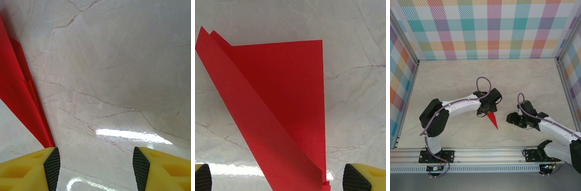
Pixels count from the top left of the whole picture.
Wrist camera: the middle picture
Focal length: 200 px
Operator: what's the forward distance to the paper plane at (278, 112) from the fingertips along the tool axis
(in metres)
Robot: ~0.048 metres
